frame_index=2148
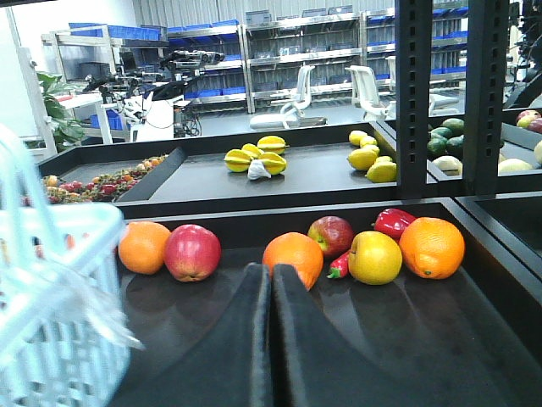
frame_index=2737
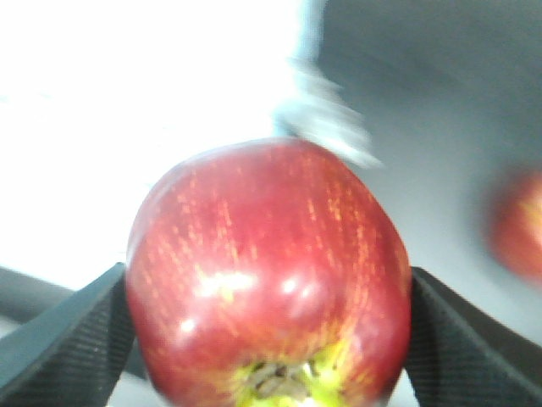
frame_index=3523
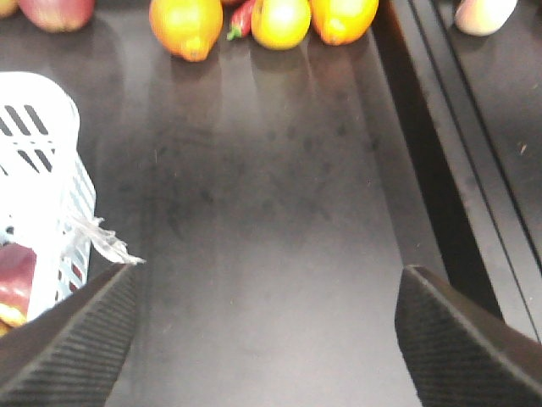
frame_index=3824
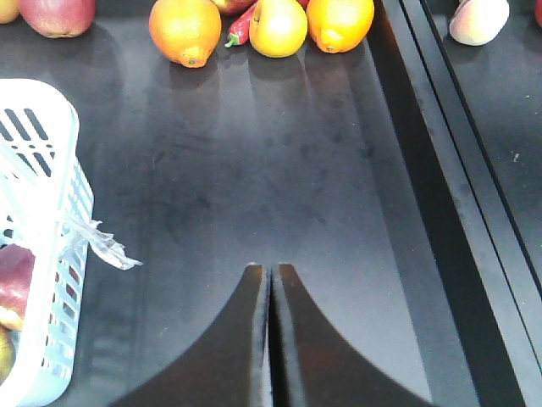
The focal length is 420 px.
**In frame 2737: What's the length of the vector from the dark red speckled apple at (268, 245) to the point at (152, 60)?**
19.4cm

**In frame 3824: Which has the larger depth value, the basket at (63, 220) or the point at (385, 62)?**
the point at (385, 62)

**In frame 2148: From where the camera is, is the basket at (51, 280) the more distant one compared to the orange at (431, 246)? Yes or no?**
no

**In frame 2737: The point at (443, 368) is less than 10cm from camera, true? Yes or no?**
yes

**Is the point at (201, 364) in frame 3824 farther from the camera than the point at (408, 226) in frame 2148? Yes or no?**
no

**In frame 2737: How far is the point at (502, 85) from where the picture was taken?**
35.0cm

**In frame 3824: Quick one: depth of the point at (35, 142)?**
41.5cm

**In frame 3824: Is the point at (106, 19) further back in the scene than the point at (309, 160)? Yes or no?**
yes

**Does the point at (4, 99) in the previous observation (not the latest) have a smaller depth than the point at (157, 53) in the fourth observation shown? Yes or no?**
yes

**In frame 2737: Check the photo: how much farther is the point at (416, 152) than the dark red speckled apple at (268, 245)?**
26.3cm

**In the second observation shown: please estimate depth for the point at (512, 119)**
34.3cm

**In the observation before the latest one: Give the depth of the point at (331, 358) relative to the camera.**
40.9cm

